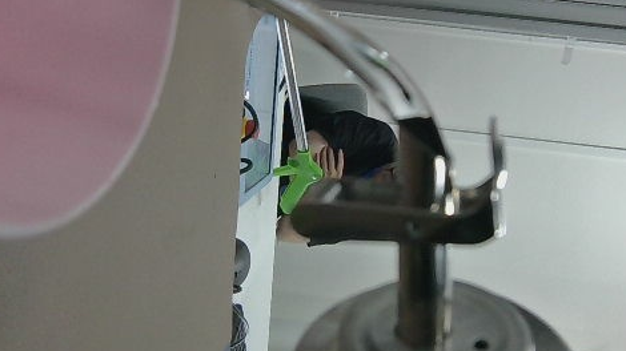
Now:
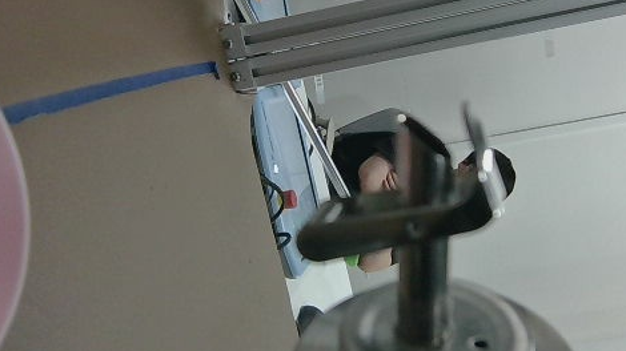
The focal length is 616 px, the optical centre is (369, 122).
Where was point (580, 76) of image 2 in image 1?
[543, 96]
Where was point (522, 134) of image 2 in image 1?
[471, 136]
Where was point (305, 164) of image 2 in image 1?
[272, 104]
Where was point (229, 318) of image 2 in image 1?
[184, 226]
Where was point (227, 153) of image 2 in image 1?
[223, 62]
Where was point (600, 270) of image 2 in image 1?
[504, 282]
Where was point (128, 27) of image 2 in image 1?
out of view
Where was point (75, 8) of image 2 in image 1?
out of view
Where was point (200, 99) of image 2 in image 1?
out of view
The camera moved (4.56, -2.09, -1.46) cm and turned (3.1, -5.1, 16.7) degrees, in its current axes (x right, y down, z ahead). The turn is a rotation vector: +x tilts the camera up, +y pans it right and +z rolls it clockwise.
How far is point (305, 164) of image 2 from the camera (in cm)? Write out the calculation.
Match in image 1: (272, 104)
Lens distortion: small
Corrected for the turn = (272, 104) rotated by (-3.1, 5.1, -16.7) degrees = (330, 157)
Parallax in x = 330 - 305 = 25 px
Pixels from centre = 330 - 369 = -39 px
Depth = (focal length * move right - pixels from centre * move ahead) / parallax = (616 * 4.56 - (-39) * (-1.46)) / 25 = (2808.96 - 56.94) / 25 = 2752.02 / 25 = 110.1 cm
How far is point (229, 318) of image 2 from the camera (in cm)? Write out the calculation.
Match in image 1: (184, 226)
Lens distortion: small
Corrected for the turn = (184, 226) rotated by (-3.1, 5.1, -16.7) degrees = (282, 299)
Parallax in x = 282 - 229 = 53 px
Pixels from centre = 282 - 369 = -87 px
Depth = (focal length * move right - pixels from centre * move ahead) / parallax = (616 * 4.56 - (-87) * (-1.46)) / 53 = (2808.96 - 127.02) / 53 = 2681.94 / 53 = 50.6 cm
